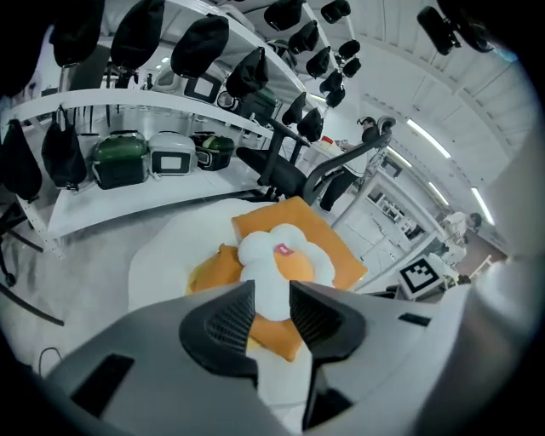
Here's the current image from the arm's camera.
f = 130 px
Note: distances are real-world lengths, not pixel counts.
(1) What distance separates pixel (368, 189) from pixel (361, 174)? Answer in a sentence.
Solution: The distance from pixel (368, 189) to pixel (361, 174) is 111.1 centimetres.
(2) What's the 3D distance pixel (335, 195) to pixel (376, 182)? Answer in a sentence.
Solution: A straight line from pixel (335, 195) to pixel (376, 182) would be 120.7 centimetres long.
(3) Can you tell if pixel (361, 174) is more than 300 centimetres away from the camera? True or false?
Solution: False
